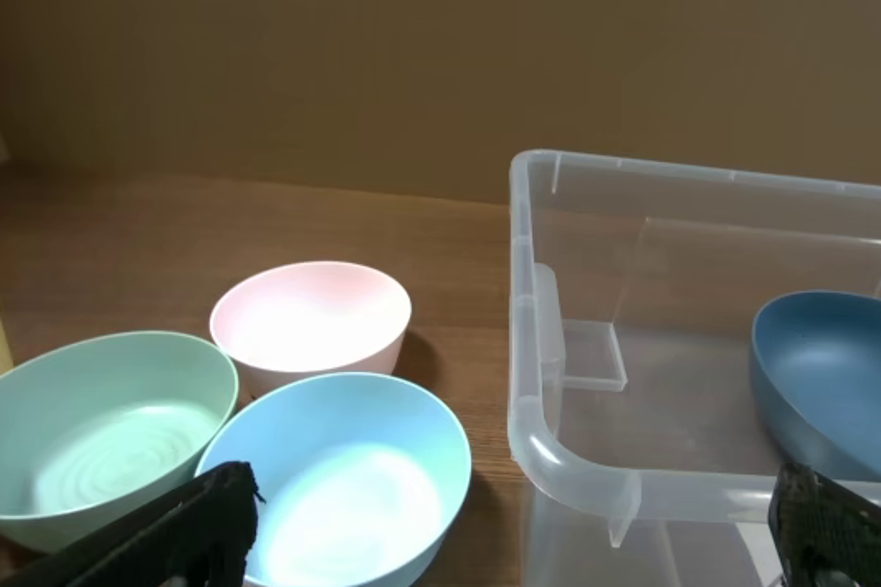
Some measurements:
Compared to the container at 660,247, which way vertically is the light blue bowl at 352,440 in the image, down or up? Down
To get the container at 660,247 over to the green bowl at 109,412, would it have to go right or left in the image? Left
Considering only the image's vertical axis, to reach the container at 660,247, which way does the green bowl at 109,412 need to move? Up
